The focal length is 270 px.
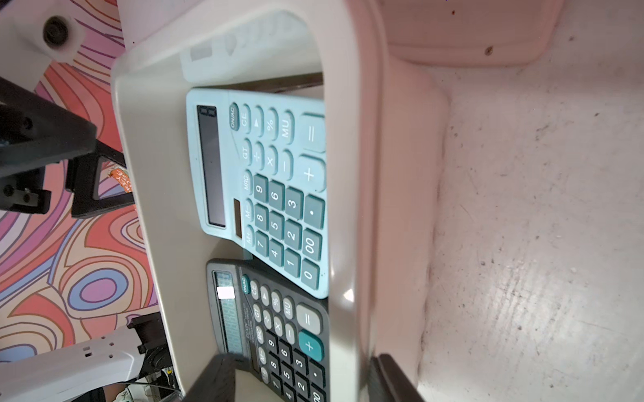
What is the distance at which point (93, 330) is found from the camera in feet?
2.082

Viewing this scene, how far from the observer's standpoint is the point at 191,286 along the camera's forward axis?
0.231 m

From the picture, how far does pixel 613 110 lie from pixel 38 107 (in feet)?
0.957

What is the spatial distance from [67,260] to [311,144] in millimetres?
723

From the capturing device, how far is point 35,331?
54.9 centimetres

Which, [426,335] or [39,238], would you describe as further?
[39,238]

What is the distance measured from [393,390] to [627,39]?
181 mm

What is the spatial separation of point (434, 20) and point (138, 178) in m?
0.229

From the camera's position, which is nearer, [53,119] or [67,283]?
[53,119]

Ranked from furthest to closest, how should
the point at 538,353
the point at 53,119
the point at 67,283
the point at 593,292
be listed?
the point at 67,283
the point at 538,353
the point at 593,292
the point at 53,119

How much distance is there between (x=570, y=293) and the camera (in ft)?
0.555

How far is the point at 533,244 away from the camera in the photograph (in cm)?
17.6

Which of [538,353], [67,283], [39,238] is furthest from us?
[67,283]

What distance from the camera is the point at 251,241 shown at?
0.191 m

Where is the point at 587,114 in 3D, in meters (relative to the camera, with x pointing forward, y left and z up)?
(0.151, -0.136, 0.041)

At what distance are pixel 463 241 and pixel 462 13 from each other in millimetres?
137

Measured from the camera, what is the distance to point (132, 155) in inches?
7.64

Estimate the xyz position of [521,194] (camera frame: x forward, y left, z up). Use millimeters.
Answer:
(175, -122, 3)

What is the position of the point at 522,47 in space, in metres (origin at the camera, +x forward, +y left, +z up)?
(0.162, -0.110, 0.078)

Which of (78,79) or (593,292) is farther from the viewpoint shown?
(78,79)

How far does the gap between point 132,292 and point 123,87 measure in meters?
0.692

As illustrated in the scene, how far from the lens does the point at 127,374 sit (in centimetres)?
39.0

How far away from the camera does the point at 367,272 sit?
8.3 cm
